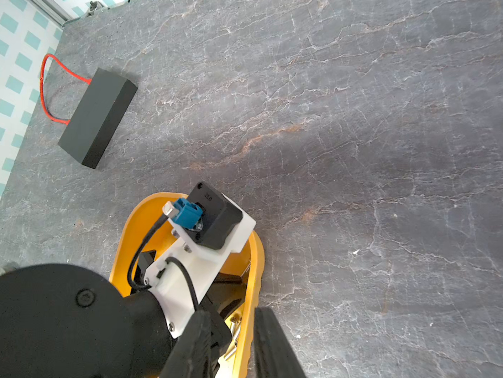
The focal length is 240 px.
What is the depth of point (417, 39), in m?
0.262
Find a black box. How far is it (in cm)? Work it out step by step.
Location: (100, 110)
Endpoints: (75, 158), (119, 75)
Size in the image = √((119 - 75)² + (158 - 75)²) = 94 px
Actual size ≈ 15.9 cm
Depth = focal length × actual size / size in the image = 240 × 15.9 / 94 = 40.6 cm
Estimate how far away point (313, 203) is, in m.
0.263
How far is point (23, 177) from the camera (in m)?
0.532
